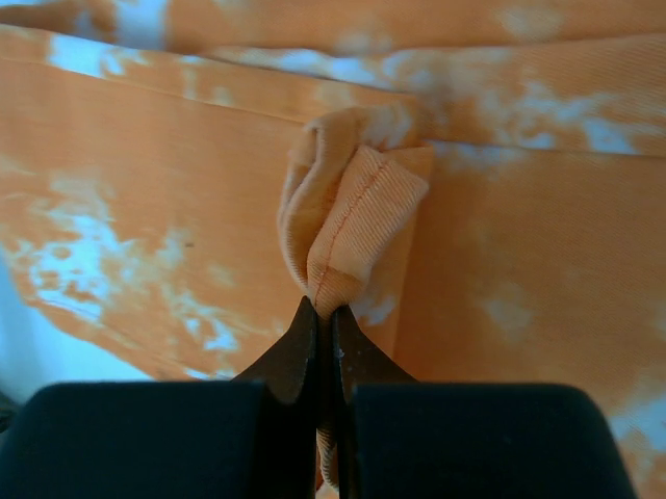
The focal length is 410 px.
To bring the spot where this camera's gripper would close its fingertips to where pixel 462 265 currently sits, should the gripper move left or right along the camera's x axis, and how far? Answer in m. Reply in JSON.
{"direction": "right", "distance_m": 0.048}

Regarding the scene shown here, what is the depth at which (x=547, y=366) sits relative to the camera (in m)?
0.134

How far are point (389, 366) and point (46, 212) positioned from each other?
23.4cm

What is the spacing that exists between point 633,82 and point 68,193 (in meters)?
0.258

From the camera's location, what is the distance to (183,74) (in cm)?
16.3

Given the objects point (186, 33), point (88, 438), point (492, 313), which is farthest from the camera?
point (186, 33)

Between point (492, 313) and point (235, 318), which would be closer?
point (492, 313)

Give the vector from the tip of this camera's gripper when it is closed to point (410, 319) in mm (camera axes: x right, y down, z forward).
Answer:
(32, 5, 5)

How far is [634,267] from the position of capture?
0.117m

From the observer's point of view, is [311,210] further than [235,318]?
No

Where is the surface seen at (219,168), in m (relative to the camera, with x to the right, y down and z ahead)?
(-0.047, -0.034, 0.171)

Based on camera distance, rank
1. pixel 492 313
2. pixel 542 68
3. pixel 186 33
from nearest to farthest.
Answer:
pixel 542 68 < pixel 492 313 < pixel 186 33

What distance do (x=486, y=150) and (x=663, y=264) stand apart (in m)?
0.060

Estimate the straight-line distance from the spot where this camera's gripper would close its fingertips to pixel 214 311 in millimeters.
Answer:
68

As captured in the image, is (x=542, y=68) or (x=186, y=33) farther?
(x=186, y=33)

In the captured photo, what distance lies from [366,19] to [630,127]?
0.093 meters

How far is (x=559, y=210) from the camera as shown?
0.402ft

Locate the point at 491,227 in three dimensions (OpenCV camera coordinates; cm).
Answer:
(5.3, -0.8, 13.5)

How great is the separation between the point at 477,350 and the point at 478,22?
111 mm

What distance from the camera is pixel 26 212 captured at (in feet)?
0.768

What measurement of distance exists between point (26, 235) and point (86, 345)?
0.116 metres

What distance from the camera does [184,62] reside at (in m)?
0.162

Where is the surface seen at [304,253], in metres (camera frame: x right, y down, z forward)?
(-0.009, 0.001, 0.135)

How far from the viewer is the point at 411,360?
15.7cm

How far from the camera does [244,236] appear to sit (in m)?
0.174

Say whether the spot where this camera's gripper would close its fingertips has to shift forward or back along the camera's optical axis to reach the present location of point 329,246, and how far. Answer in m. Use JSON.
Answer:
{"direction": "back", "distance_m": 0.022}

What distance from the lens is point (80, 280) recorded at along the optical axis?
0.773ft
